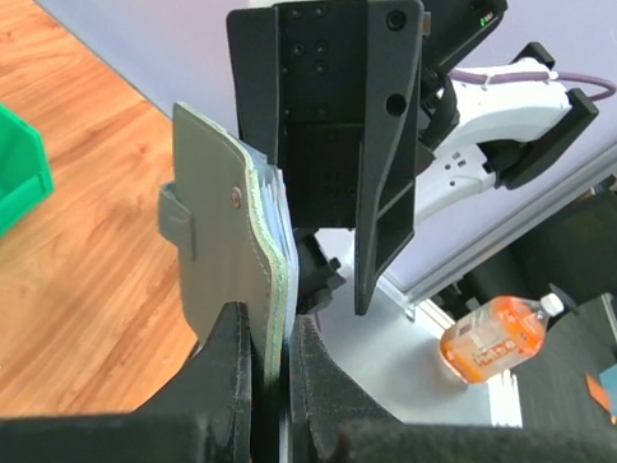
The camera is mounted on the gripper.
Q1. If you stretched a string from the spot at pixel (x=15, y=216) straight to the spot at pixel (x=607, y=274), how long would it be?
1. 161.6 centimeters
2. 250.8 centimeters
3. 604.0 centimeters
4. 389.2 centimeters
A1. 2

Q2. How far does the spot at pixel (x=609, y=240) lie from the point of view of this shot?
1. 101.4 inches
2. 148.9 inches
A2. 1

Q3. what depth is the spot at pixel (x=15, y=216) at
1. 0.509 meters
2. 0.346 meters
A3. 1

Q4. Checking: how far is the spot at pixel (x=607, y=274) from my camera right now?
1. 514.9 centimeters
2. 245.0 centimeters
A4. 2

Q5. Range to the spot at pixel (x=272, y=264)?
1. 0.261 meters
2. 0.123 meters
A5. 2

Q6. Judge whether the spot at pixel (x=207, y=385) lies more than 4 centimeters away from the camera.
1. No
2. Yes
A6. 2

